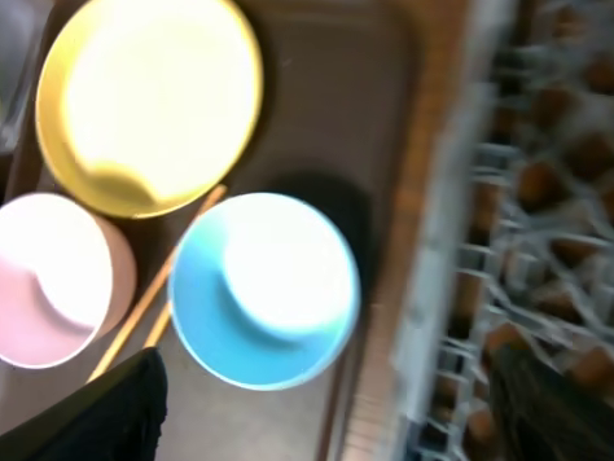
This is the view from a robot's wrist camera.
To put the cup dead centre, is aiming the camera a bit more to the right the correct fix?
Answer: no
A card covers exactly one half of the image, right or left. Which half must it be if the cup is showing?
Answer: right
